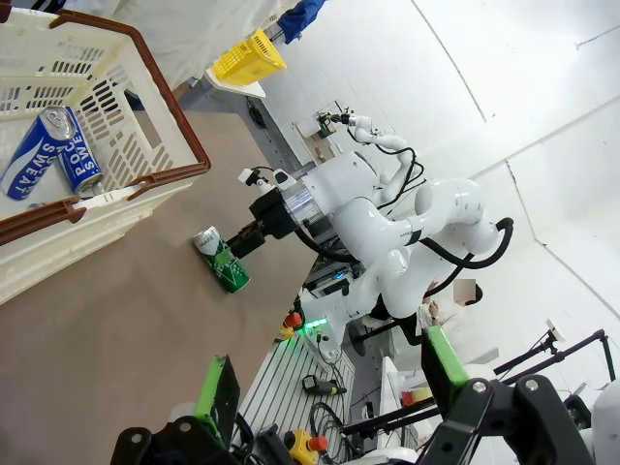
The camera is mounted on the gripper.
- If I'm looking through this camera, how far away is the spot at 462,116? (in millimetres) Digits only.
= 3964
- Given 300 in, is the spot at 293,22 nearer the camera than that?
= yep
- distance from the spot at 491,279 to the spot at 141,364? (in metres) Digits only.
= 4.333
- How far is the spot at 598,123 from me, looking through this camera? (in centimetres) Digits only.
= 321.3
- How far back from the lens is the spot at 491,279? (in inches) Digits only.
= 156.3
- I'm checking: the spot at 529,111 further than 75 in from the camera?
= yep
